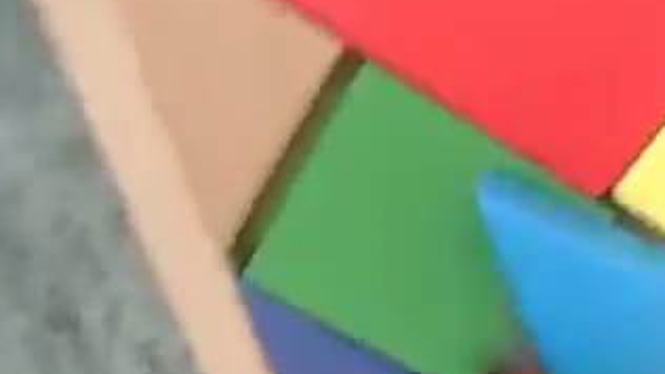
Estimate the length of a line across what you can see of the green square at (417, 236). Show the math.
Real size ≈ 3.3 cm
Edge pixels: (289, 163), (509, 288)
Size in pixels = √((509 − 289)² + (288 − 163)²) = 253 px
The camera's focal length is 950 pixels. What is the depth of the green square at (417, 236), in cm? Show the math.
Depth = focal length × real size / size in pixels = 950 × 3.3 / 253 = 12.4 cm
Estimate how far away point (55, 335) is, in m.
0.15
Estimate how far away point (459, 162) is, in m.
0.12
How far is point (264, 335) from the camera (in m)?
0.14
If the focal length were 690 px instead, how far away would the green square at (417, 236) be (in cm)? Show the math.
Depth = focal length × real size / size in pixels = 690 × 3.3 / 253 = 9.0 cm
